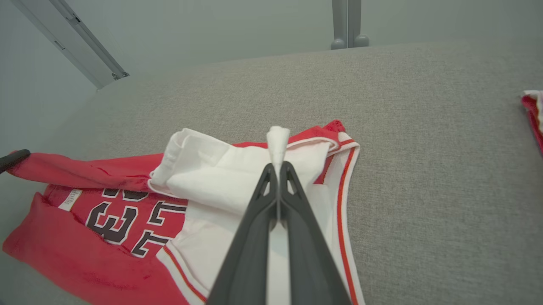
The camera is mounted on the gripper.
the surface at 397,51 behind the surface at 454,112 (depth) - 101 mm
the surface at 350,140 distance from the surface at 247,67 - 259 mm
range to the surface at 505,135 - 173 mm
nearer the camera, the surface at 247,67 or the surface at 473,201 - the surface at 473,201
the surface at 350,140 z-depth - 199 mm
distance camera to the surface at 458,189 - 158 mm
